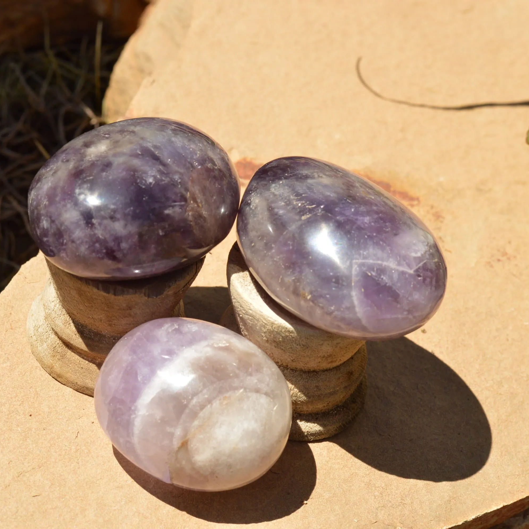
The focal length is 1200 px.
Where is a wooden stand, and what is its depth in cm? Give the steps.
Pixel: (299, 355)
Endpoints: (228, 255), (350, 419)
Span in the image = sqrt((350 - 228)**2 + (419 - 255)**2) = 204 px
Physical span ~ 6.2 cm
Distance from the camera = focal length * physical span / span in the image = 1200 * 6.2 / 204 = 36.5 cm
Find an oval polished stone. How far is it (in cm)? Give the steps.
Pixel: (132, 200)
Endpoints: (30, 221), (236, 178)
Span in the image = sqrt((236 - 30)**2 + (221 - 178)**2) = 210 px
Physical span ~ 6.0 cm
Distance from the camera = focal length * physical span / span in the image = 1200 * 6.0 / 210 = 34.3 cm
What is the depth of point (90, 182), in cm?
33.7
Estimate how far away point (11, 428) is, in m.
0.373
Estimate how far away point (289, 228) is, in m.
0.342
